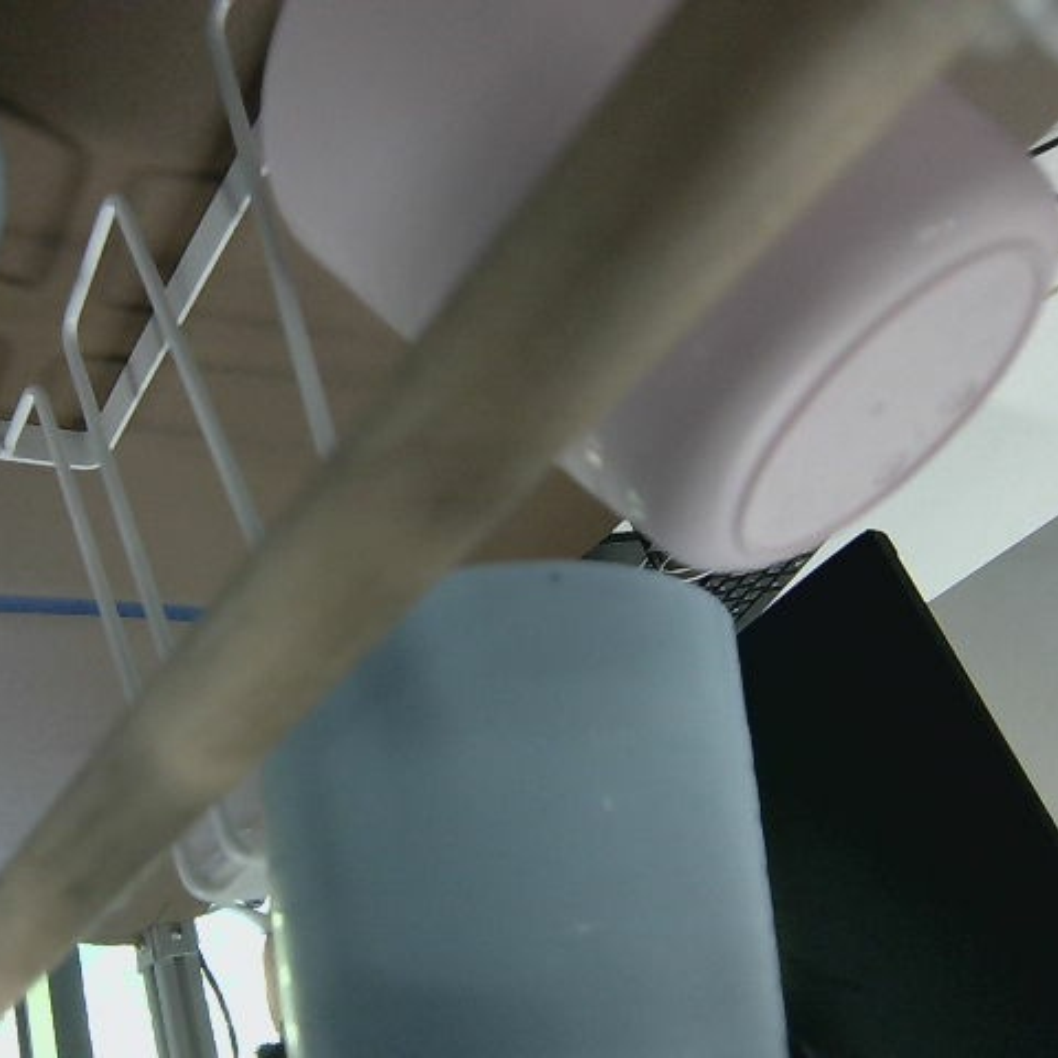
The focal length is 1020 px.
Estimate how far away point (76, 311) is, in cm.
25.2
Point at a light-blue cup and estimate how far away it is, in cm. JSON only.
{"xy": [516, 843], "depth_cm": 10.7}
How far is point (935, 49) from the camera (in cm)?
5.2
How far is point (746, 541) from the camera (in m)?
0.123
